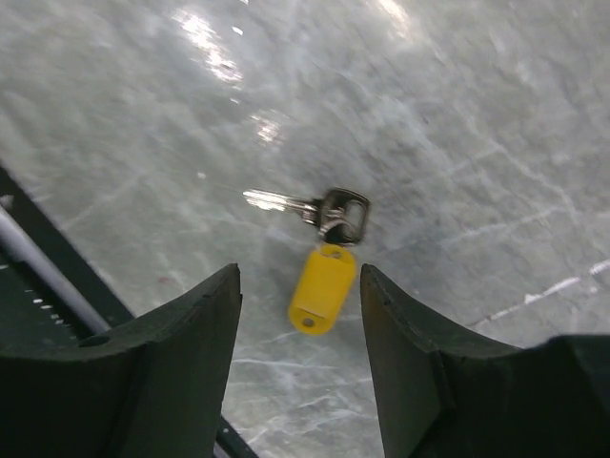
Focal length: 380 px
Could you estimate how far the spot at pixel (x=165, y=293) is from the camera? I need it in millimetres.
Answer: 188
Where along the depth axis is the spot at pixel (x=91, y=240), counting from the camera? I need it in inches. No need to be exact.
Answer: 7
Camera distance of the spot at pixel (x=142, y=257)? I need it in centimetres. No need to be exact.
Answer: 18
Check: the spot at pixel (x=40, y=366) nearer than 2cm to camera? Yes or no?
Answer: No.
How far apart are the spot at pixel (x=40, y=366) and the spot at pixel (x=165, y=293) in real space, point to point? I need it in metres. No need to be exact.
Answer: 0.15
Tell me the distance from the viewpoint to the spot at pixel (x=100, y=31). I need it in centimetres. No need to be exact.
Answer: 15
